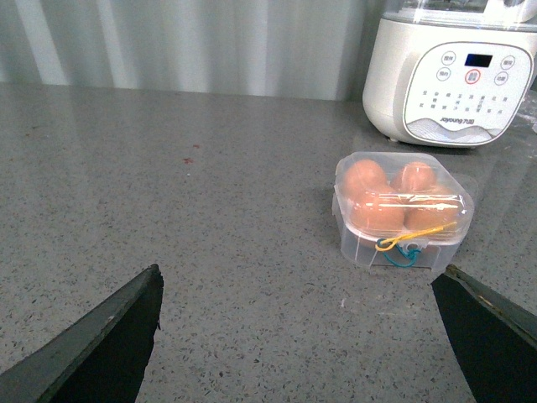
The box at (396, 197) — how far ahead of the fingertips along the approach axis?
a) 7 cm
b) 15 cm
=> b) 15 cm
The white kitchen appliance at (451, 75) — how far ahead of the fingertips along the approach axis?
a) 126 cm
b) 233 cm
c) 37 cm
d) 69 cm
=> c) 37 cm
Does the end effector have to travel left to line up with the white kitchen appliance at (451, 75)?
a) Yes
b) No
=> b) No
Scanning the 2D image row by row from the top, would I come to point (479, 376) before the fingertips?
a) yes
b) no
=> b) no
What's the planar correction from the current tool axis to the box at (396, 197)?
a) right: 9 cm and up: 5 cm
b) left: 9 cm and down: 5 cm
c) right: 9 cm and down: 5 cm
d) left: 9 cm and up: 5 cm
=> c) right: 9 cm and down: 5 cm
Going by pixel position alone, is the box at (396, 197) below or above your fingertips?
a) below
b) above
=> b) above
